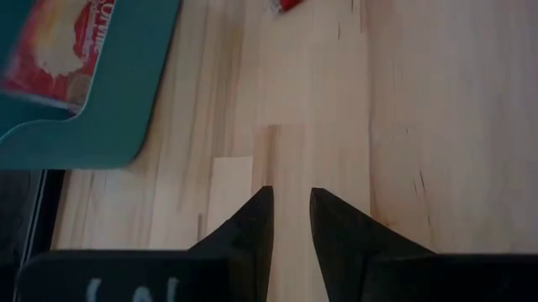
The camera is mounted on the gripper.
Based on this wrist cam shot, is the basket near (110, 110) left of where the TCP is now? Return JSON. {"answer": true}
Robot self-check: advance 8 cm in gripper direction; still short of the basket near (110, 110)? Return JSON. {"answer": true}
